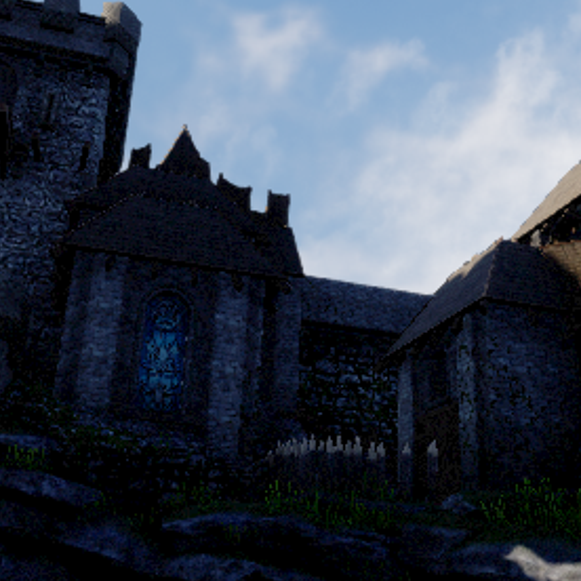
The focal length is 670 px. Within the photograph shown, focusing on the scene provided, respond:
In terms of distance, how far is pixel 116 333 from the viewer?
19.4m

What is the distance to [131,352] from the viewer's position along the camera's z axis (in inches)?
769

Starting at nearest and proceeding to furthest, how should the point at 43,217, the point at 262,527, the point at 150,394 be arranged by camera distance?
the point at 262,527
the point at 150,394
the point at 43,217

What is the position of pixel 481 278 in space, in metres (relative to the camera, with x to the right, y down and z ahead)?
(5.85, -0.29, 21.48)

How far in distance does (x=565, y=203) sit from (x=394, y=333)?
12.1m

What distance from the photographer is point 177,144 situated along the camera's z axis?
41111 mm

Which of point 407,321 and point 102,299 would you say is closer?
point 102,299

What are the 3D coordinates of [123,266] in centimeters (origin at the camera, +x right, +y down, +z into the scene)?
(-512, -69, 2020)

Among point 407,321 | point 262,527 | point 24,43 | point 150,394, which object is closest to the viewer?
point 262,527

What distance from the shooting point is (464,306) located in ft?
68.4

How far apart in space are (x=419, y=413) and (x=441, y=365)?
181 cm

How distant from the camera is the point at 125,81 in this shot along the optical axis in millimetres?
31708

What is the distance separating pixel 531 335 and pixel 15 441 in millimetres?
14771

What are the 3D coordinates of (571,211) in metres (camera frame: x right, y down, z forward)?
(10.49, -2.88, 26.46)

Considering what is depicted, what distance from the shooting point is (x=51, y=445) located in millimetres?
17090

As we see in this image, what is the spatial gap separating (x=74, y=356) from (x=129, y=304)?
7.53 ft

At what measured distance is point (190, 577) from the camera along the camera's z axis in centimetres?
1379

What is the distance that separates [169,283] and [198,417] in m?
4.26

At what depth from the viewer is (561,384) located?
20.1 metres

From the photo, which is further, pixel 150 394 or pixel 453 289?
pixel 453 289

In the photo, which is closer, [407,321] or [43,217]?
[43,217]

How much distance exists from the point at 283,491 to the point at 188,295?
6542mm

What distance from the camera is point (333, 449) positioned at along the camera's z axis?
18.3m
